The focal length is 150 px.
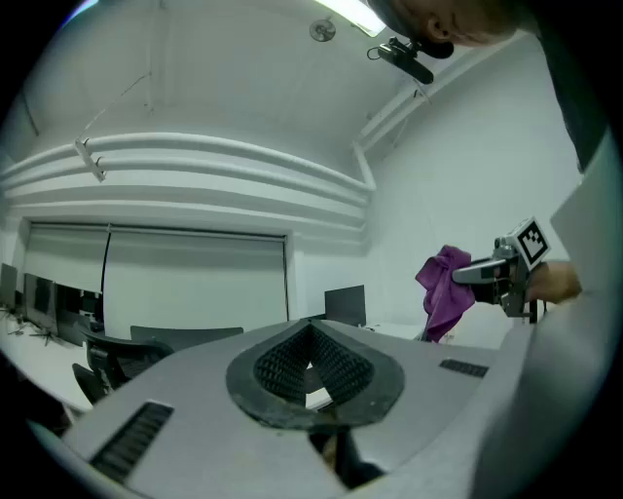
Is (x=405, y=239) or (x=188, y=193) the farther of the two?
(x=405, y=239)

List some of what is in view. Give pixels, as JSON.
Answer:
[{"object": "cloth", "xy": [443, 287]}]

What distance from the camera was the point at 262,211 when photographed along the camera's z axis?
1.27 metres

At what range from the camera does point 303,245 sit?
138.3 cm

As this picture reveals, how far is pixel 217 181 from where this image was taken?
100.7 cm

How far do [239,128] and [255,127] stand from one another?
207mm

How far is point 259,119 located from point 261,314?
230.8 centimetres

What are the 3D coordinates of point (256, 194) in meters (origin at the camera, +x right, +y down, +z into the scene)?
(-0.456, -0.451, 1.154)

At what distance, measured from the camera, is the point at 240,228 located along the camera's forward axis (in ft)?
3.97

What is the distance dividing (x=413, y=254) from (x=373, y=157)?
59.68 inches

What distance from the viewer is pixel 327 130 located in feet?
5.85

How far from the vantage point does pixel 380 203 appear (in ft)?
5.81

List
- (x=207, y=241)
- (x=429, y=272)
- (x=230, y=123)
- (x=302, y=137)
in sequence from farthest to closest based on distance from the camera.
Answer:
1. (x=302, y=137)
2. (x=230, y=123)
3. (x=207, y=241)
4. (x=429, y=272)

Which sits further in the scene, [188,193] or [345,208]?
[345,208]

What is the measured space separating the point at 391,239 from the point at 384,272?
407 mm

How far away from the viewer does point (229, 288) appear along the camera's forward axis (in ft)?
3.73

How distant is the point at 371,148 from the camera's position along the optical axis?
181.4 cm

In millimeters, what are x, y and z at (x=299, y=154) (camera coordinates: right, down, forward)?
(-144, -1179, 1664)
